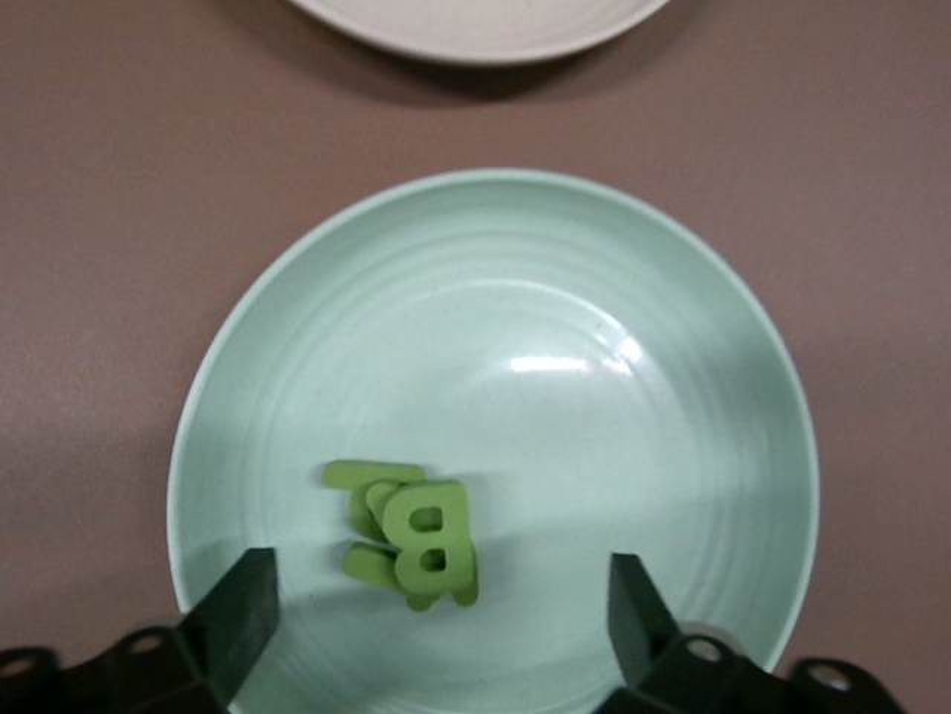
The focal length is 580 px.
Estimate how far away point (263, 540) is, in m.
0.176
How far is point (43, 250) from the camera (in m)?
0.179
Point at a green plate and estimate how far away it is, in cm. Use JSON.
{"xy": [520, 333], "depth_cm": 19.6}
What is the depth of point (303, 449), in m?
0.181
